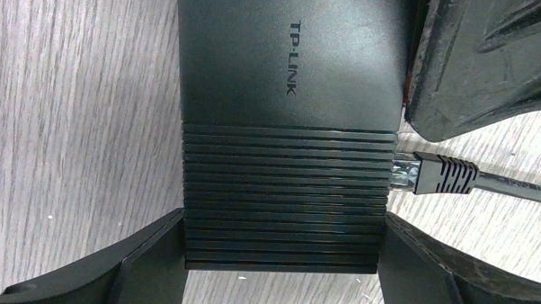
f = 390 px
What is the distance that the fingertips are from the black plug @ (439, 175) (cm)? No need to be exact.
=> 6
